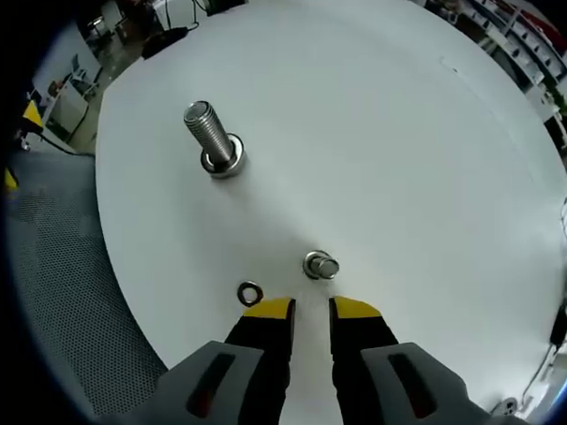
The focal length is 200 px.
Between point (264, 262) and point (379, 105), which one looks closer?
point (264, 262)

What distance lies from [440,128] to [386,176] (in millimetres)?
113

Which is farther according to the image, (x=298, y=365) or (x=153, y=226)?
(x=153, y=226)

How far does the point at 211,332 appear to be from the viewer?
0.435 ft

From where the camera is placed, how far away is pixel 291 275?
0.14 metres

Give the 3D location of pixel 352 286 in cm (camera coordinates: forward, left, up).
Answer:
(13.4, -5.1, -5.6)

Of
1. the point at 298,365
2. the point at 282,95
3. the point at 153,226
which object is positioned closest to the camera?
the point at 298,365

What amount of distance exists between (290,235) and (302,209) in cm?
2.2

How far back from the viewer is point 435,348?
0.363ft

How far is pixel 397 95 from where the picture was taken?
0.17m

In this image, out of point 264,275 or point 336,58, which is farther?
point 336,58

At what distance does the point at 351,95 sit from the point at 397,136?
2.59 inches

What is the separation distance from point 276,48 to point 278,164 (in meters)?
0.19

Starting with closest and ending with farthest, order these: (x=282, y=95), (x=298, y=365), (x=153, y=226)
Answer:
(x=298, y=365)
(x=153, y=226)
(x=282, y=95)

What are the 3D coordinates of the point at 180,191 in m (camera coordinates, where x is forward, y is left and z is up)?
(0.162, 0.094, 0.019)

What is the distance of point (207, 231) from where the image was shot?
0.15 metres

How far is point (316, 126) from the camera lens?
0.17 metres

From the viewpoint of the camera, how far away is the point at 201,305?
13.8cm

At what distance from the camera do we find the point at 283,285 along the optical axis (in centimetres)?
13.8

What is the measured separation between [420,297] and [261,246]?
13.8 cm

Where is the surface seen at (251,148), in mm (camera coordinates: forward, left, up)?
(165, 28, 56)

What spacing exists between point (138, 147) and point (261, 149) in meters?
0.16

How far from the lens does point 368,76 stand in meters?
0.18
